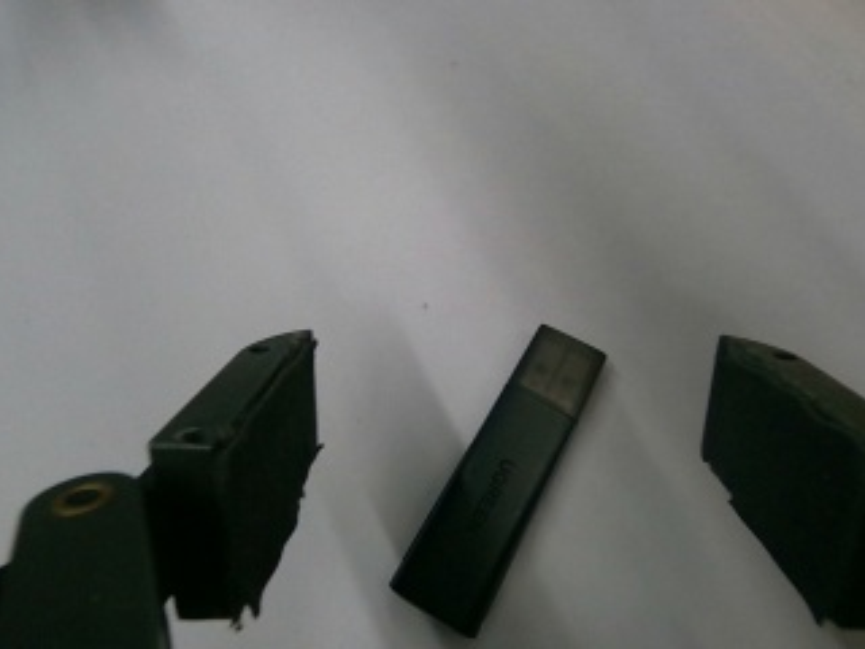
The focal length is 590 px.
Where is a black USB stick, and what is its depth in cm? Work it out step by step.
Location: (452, 571)
Edge pixels: (432, 612), (570, 336)
Size in pixels = √((570 − 432)² + (612 − 336)²) = 309 px
Real size ≈ 6.0 cm
Distance = focal length × real size / size in pixels = 590 × 6.0 / 309 = 11.5 cm
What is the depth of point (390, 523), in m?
0.121
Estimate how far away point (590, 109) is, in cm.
15.7
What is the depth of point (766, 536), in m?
0.080
